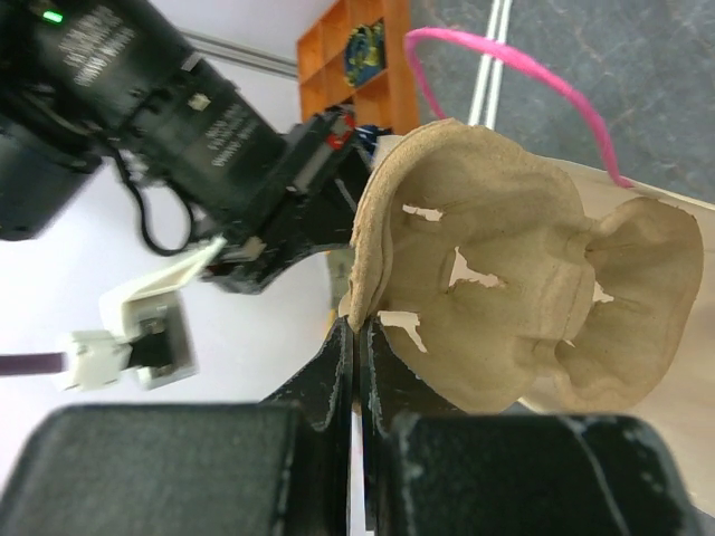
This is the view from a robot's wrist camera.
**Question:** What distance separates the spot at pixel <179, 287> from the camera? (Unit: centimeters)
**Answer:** Its depth is about 19.0 cm.

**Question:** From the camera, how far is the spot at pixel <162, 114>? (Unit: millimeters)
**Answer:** It's about 185 mm away.

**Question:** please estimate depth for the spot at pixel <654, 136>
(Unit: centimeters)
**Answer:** Looks like 40.7 cm.

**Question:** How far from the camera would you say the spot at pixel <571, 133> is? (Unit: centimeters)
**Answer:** 46.9 cm or so.

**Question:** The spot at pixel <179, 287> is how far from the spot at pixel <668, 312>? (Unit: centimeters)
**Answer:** About 24.3 cm.

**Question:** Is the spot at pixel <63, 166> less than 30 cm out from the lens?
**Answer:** Yes

